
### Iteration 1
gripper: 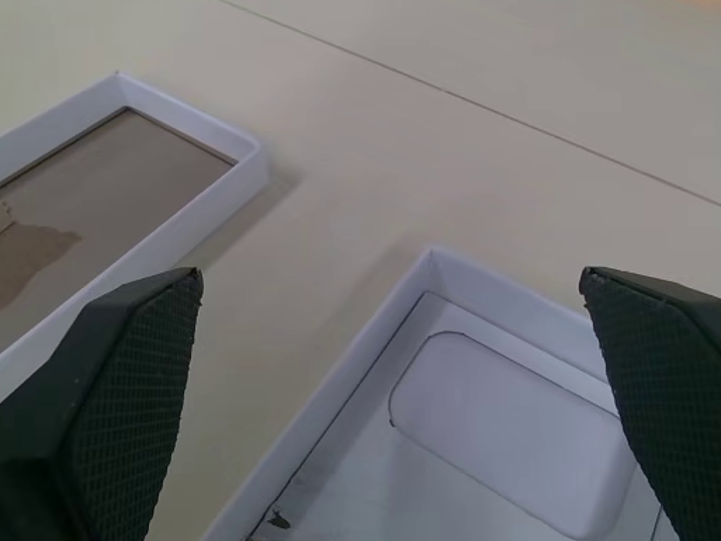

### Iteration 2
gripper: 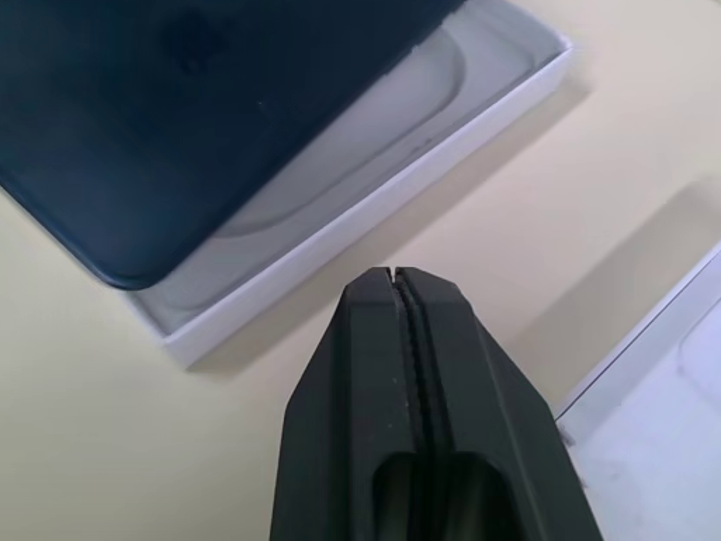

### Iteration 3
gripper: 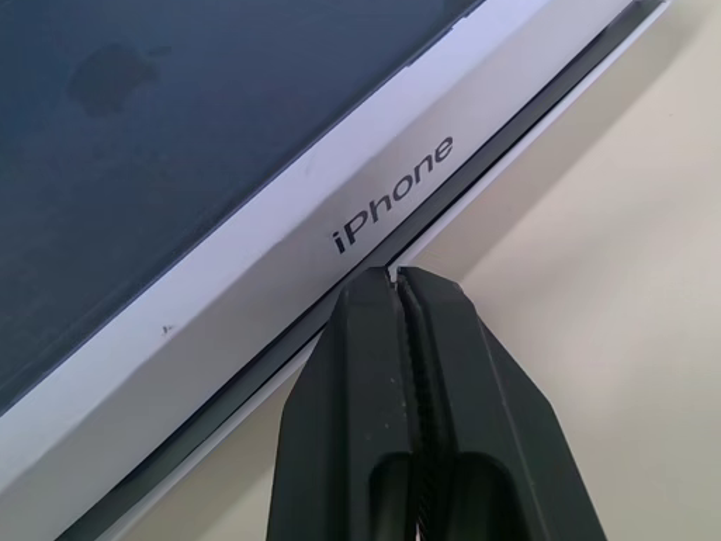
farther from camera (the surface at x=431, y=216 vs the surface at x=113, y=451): The surface at x=431, y=216.
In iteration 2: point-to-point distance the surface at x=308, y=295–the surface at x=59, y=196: 7.0 centimeters.
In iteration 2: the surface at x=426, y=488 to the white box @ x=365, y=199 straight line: 10.8 centimeters.
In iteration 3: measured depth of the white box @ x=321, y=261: 9.6 centimeters.
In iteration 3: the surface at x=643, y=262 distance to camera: 12.4 centimeters.
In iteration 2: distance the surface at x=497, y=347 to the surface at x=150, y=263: 9.3 centimeters.
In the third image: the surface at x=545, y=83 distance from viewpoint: 12.3 centimeters.
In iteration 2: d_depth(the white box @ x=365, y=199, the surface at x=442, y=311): 8.3 centimeters.
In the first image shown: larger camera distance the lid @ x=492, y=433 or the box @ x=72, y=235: The box.
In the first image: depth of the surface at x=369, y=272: 18.7 centimeters.
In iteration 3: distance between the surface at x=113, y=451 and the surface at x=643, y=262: 11.2 centimeters.
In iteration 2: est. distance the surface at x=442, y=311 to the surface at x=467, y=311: 0.4 centimeters.
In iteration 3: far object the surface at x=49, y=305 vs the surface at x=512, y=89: The surface at x=512, y=89.
